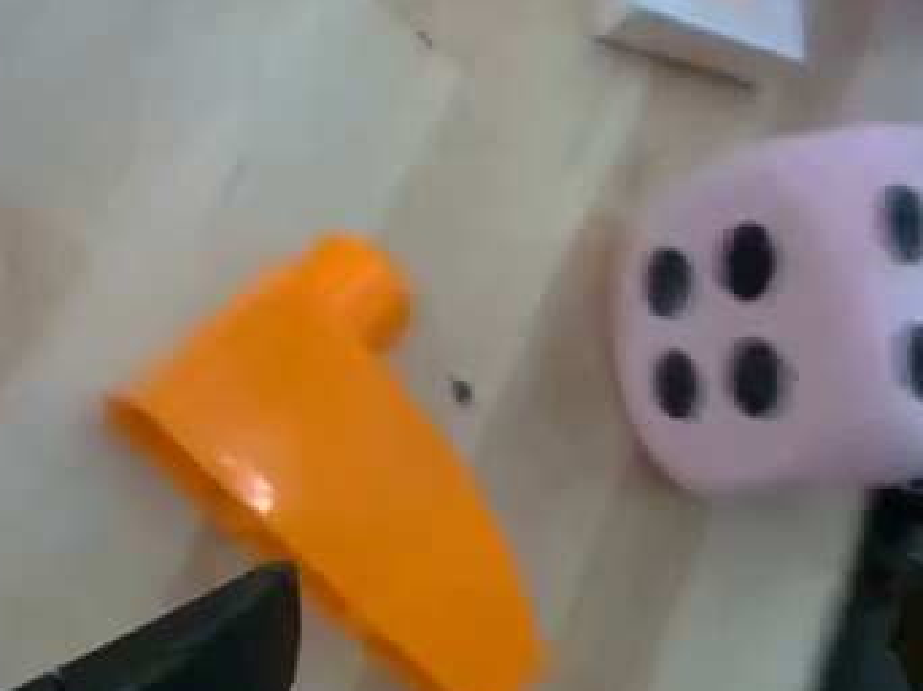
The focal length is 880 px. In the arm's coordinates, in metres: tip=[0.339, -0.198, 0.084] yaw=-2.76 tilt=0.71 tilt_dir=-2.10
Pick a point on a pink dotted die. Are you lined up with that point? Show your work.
Pink dotted die: at (829, 300)
Where the gripper would land if it went straight down: (390, 565)
Gap right in the picture ≈ 0.079 m
Gap up in the picture ≈ 0.052 m
Picture right, in the arm's axes = (cos(yaw), sin(yaw)) = (cos(-2.76), sin(-2.76)) = (-0.928, -0.372)
Picture up, in the arm's axes = (-sin(yaw), cos(yaw)) = (0.372, -0.928)
Move = gap right * picture right + gap up * picture up = 0.079 * (-0.928, -0.372) + 0.052 * (0.372, -0.928) = (-0.054, -0.078) m
New position = tip + move = (0.339, -0.198) + (-0.054, -0.078) = (0.285, -0.276) m
Distance to move = sqrt((-0.054)^2 + (-0.078)^2) = 0.095 m
Lined up (within 0.02 m)? 0.095 >= 0.02, so no
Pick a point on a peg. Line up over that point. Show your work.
Peg: at (333, 489)
Where the gripper would land if it went straight down: (390, 565)
Gap right in the picture ≈ -0.011 m
Gap up in the picture ≈ 0.014 m
Picture right, in the arm's axes = (cos(yaw), sin(yaw)) = (cos(-2.76), sin(-2.76)) = (-0.928, -0.372)
Picture up, in the arm's axes = (-sin(yaw), cos(yaw)) = (0.372, -0.928)
Move = gap right * picture right + gap up * picture up = -0.011 * (-0.928, -0.372) + 0.014 * (0.372, -0.928) = (0.015, -0.009) m
New position = tip + move = (0.339, -0.198) + (0.015, -0.009) = (0.354, -0.207) m
Distance to move = sqrt(0.015^2 + (-0.009)^2) = 0.017 m
Lined up before the move (within 0.02 m)? 0.017 < 0.02, so yes
